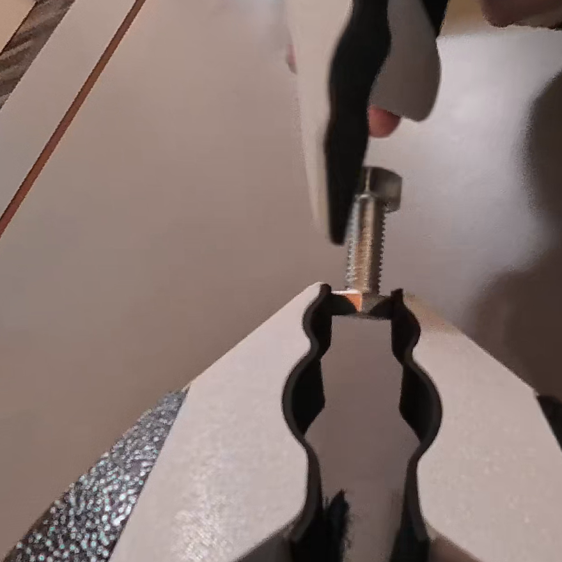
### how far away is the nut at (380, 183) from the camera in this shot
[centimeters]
Around 14 cm

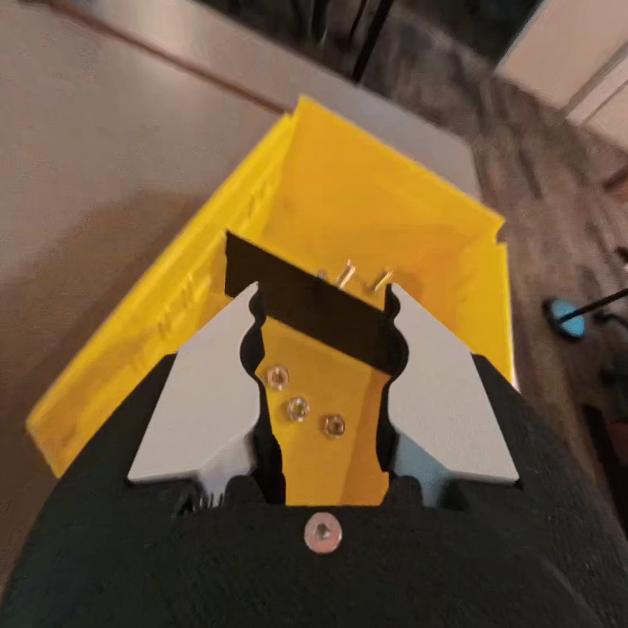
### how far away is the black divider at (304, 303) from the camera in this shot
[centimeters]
Around 24 cm

